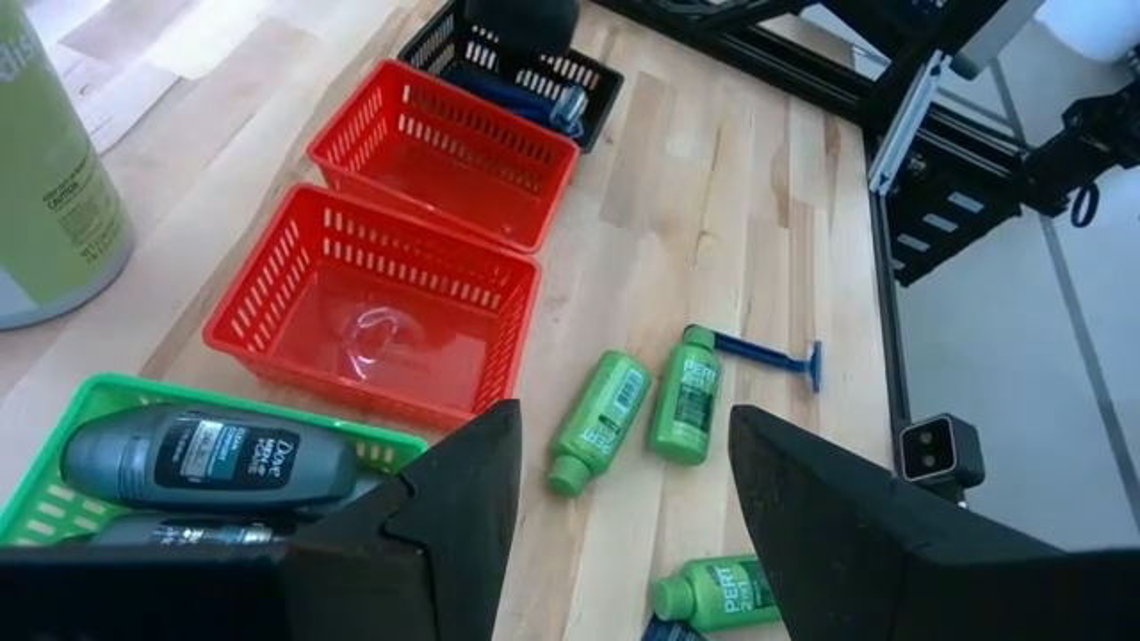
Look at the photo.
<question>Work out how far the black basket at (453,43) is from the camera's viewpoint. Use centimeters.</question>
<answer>It's 48.6 cm away.</answer>
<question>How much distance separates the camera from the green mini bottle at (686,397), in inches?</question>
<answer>Somewhere near 15.0 in.</answer>
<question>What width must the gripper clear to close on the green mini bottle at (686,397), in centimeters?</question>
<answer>Best guess: 3.7 cm.</answer>
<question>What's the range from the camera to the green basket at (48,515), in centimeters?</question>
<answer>Maybe 23.5 cm.</answer>
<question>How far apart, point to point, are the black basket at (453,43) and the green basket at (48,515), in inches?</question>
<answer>It comes to 16.5 in.</answer>
